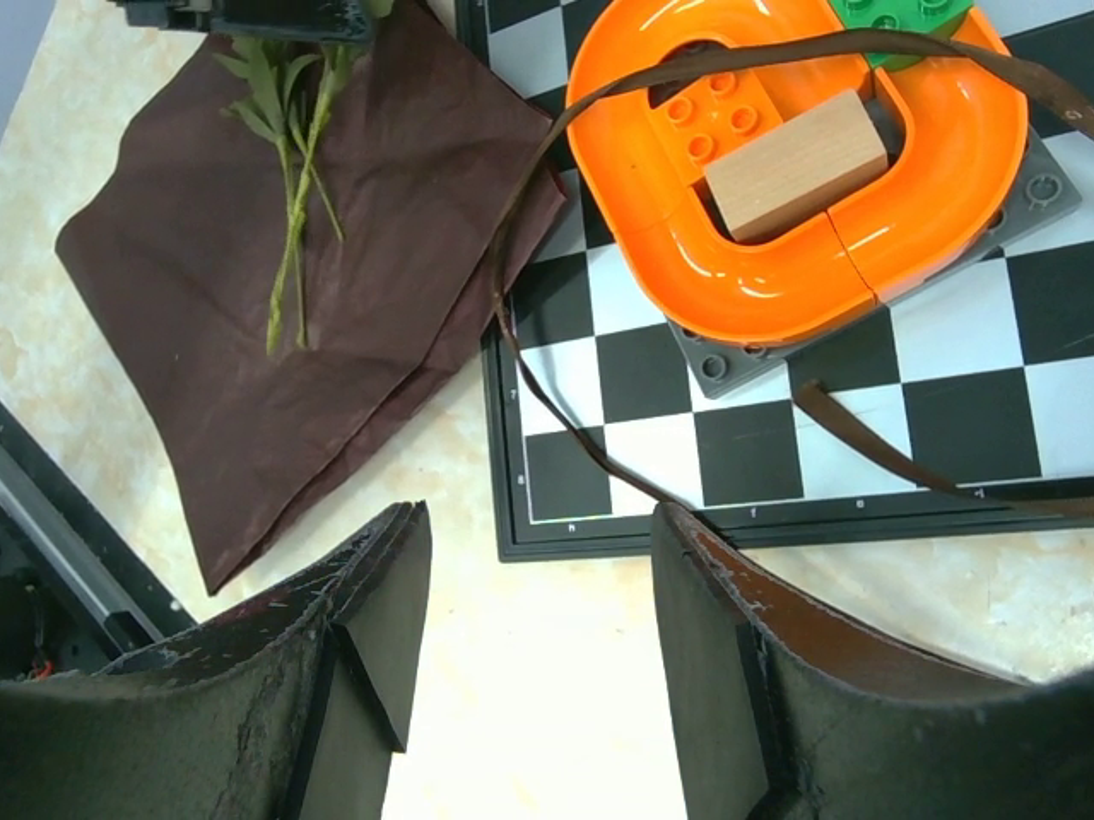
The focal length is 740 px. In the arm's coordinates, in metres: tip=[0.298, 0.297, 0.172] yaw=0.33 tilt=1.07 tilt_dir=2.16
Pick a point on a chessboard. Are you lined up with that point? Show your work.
Chessboard: pixel (1050, 374)
Going straight down, the gripper lands at: (698, 518)
Offset right in the image ≈ 0.114 m
Offset up in the image ≈ 0.045 m
Image right, in the arm's axes = (cos(yaw), sin(yaw)) = (cos(0.33), sin(0.33)) = (0.946, 0.324)
Image up, in the arm's axes = (-sin(yaw), cos(yaw)) = (-0.324, 0.946)
Move = offset right × image right + offset up × image up = 0.114 × (0.946, 0.324) + 0.045 × (-0.324, 0.946) = (0.093, 0.080) m
Goal = tip + move = (0.298, 0.297) + (0.093, 0.080) = (0.391, 0.377) m
Distance to move = √(0.093² + 0.080²) = 0.123 m
Lined up (within 0.02 m)? 0.123 ≥ 0.02, so no
